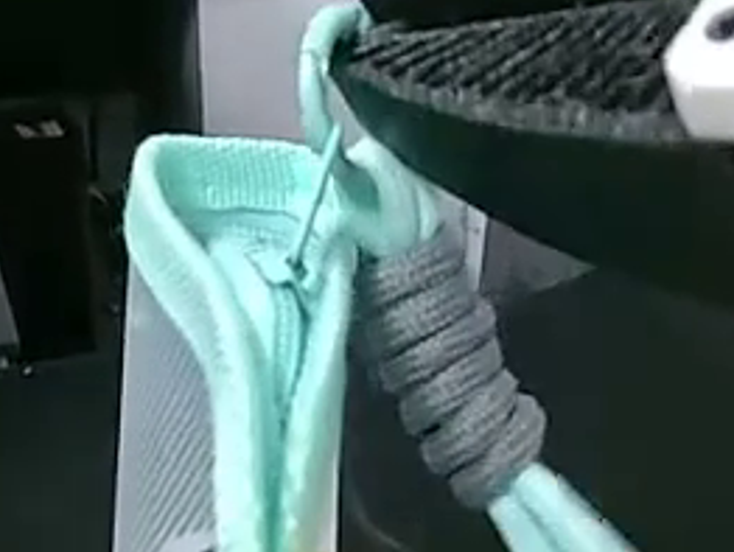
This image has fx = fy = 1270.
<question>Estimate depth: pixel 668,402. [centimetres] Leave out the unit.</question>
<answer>49.2</answer>
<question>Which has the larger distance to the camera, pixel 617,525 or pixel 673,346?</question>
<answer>pixel 673,346</answer>
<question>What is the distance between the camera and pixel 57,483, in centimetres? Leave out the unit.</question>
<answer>43.3</answer>
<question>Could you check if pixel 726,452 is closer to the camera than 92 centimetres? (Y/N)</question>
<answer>Y</answer>
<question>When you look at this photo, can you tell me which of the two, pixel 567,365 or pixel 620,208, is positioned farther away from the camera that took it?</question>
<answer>pixel 567,365</answer>
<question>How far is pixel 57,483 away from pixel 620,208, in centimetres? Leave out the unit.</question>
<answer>33.9</answer>
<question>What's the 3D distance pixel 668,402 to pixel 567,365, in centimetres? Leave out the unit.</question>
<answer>4.2</answer>
